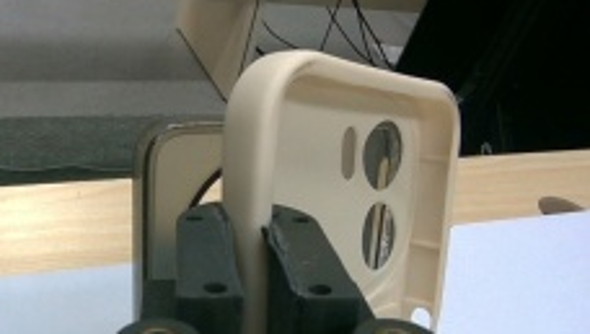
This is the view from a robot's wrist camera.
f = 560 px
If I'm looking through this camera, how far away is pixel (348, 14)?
That's 183.8 centimeters.
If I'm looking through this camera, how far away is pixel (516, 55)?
That's 143.1 centimeters.
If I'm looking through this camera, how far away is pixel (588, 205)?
That's 52.4 centimeters.
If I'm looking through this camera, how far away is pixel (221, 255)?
That's 8.9 centimeters.
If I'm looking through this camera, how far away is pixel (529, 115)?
That's 147.5 centimeters.
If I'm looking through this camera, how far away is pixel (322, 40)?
That's 230.5 centimeters.
